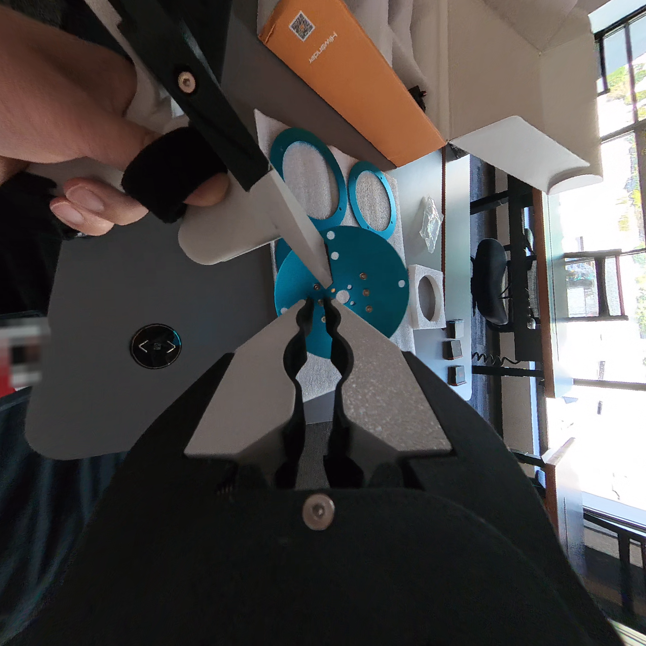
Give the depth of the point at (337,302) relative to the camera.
Around 0.125 m.
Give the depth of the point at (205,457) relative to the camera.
Around 0.063 m.
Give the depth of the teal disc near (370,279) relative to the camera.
Around 0.155 m.
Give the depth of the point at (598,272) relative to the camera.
Around 1.633 m.
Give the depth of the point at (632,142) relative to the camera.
Around 2.611 m.
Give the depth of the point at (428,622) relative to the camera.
Around 0.038 m.
